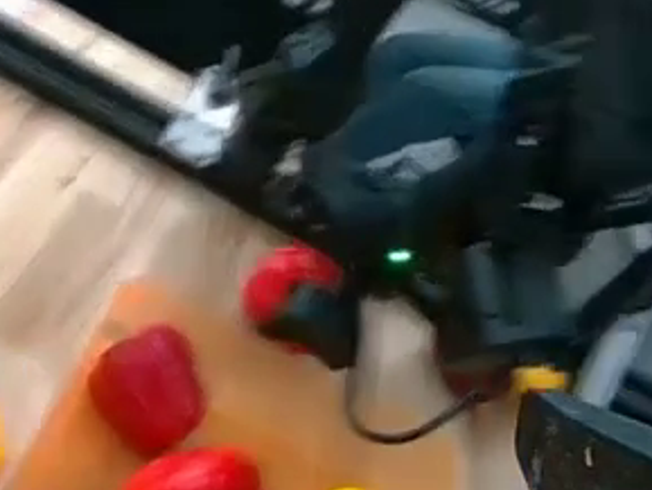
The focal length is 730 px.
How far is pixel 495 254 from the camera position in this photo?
0.436 metres

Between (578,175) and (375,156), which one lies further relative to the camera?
(375,156)

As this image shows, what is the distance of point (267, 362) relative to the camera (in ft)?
1.879

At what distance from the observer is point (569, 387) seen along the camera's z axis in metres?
0.719

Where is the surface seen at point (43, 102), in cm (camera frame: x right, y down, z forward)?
(-26.6, -13.6, 66.6)

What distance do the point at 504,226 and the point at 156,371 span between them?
0.215 metres

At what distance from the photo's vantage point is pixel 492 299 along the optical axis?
42.6 cm

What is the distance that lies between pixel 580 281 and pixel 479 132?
13.15 inches

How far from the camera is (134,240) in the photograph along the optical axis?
1.946ft

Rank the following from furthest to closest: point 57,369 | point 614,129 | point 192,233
point 192,233
point 57,369
point 614,129

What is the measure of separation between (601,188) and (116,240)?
35.3 cm

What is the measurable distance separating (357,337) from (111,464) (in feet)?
0.591

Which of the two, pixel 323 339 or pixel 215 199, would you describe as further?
pixel 215 199

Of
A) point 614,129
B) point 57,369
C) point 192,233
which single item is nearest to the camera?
point 614,129

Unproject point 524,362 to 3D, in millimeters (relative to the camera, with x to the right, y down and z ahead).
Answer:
(111, 68, 442)

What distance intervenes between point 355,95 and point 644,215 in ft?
0.875

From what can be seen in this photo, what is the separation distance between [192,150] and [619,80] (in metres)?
0.395

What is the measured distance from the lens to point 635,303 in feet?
2.305

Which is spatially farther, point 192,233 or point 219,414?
point 192,233

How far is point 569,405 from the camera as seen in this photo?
104mm

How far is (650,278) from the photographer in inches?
26.84

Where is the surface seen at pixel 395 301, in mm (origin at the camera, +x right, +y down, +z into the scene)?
(64, 56, 731)

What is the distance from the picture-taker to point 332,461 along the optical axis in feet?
1.753
